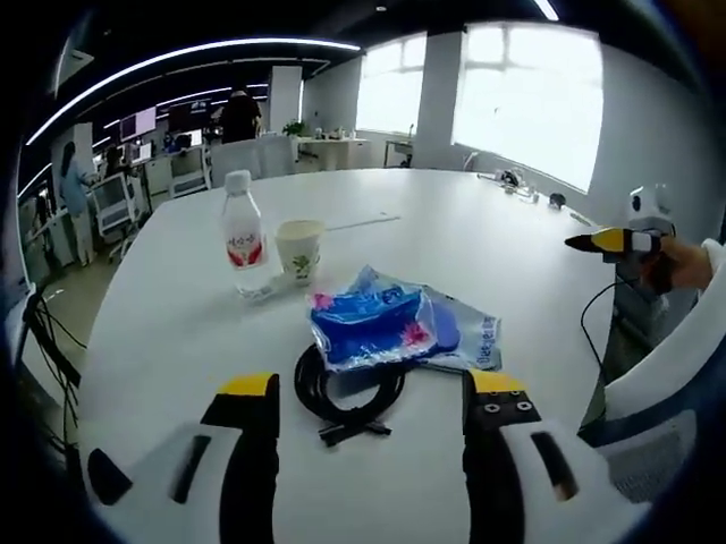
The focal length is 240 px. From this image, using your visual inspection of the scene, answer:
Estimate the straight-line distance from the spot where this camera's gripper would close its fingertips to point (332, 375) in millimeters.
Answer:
126

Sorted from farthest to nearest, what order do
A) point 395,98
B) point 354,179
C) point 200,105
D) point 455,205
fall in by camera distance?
point 395,98
point 200,105
point 354,179
point 455,205

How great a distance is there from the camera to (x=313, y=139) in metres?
2.981

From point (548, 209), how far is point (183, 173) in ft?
10.054

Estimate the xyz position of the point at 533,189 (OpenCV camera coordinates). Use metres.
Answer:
(1.210, -0.598, 1.409)

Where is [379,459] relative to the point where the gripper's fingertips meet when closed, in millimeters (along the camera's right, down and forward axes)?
(10, 115, 36)

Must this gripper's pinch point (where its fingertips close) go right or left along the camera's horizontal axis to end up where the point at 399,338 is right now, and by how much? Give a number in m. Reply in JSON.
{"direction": "right", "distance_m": 0.034}

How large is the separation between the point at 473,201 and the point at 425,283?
24.86 inches

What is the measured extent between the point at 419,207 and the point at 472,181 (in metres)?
0.743

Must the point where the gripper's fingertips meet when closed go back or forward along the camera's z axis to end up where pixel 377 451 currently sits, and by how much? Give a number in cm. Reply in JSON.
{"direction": "forward", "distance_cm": 4.2}

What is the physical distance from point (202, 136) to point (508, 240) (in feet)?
11.591

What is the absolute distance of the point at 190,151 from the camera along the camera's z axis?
5.328ft

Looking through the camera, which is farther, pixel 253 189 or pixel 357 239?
pixel 253 189

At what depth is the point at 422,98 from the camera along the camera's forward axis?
2.566 metres

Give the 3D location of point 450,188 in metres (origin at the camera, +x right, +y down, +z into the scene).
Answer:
(0.349, -0.356, 0.965)

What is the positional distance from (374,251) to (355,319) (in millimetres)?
234

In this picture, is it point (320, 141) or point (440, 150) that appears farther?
point (320, 141)

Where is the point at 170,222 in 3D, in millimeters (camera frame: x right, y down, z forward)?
(-601, -142, 519)

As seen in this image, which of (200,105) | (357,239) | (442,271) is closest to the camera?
(442,271)

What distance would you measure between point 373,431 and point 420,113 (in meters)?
3.460

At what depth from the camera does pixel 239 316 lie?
282 mm

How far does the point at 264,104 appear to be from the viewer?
14.324 feet

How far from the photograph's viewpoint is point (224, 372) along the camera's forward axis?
0.211 m

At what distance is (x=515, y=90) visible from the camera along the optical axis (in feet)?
5.305

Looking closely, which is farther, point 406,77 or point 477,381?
point 406,77

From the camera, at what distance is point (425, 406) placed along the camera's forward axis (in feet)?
0.683

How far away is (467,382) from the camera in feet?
0.304
